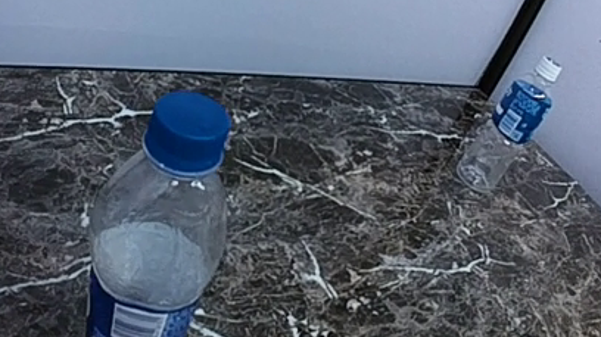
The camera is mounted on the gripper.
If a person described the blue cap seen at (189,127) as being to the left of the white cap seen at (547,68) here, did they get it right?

yes

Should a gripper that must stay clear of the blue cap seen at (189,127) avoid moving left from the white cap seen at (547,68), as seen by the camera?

yes

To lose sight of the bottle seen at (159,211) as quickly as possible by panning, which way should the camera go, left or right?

right

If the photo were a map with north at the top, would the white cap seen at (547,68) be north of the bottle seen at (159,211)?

yes

